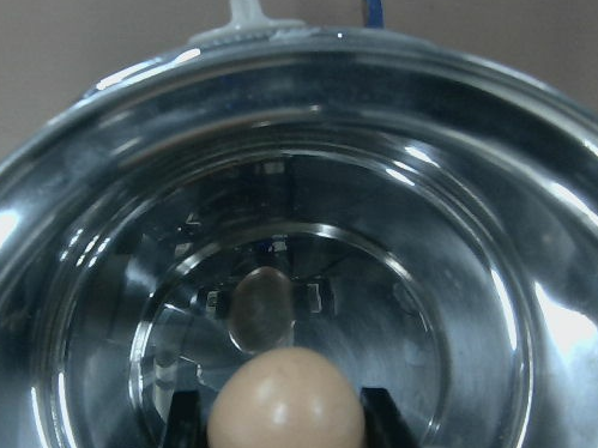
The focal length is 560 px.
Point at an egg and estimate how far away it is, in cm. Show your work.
Location: (287, 422)
Edge pixels: (207, 429), (364, 429)
Span in the image = 364 - 207 = 157 px
Actual span ≈ 4.3 cm
Depth = focal length × actual span / span in the image = 560 × 4.3 / 157 = 15.3 cm
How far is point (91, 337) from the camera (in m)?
0.213
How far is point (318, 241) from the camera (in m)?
0.240
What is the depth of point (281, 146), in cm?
19.6
